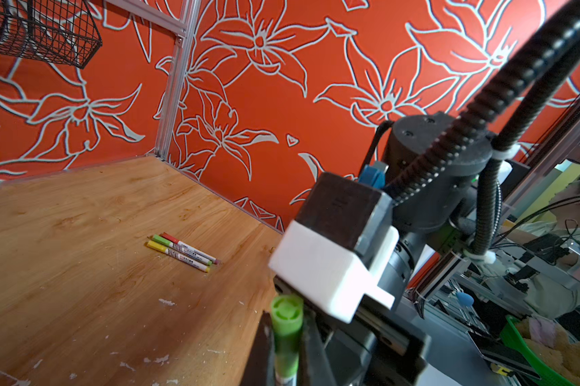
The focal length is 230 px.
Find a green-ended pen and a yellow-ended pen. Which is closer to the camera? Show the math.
Green-ended pen: at (287, 308), depth ~ 8.3 cm
Yellow-ended pen: at (154, 245), depth ~ 48.3 cm
Depths: 8.3 < 48.3
Closer to the camera: green-ended pen
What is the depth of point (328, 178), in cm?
9.3
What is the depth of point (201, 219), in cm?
63.3
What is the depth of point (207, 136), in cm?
81.1
